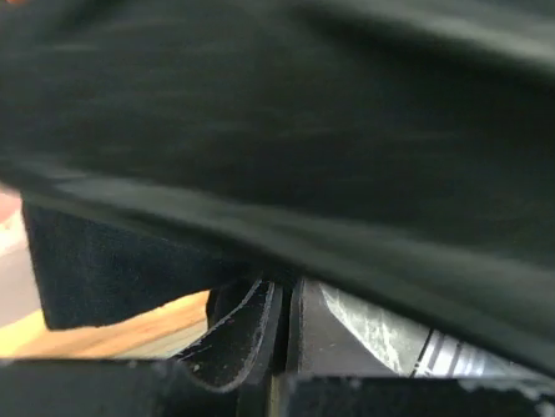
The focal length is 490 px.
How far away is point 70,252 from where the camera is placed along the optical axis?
0.142 m

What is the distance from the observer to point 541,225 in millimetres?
45

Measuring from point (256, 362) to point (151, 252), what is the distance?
0.066 metres

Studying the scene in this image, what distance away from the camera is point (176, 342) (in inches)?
19.25

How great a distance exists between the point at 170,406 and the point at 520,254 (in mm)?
35

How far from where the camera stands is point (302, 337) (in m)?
0.090

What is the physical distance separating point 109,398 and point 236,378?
39 millimetres

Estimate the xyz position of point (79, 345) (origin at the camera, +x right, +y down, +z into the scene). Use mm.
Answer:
(-181, 125, 455)

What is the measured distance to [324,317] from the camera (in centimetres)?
10.3

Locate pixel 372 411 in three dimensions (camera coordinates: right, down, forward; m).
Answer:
(0.006, 0.013, 0.031)

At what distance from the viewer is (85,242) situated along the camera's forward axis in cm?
14.1

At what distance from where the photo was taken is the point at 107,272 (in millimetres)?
140

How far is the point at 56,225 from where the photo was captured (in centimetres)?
14.3

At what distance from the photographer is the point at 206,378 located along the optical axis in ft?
0.225

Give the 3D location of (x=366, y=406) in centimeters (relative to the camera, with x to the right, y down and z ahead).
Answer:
(0.6, 1.3, 3.2)

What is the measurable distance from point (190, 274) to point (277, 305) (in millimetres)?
34
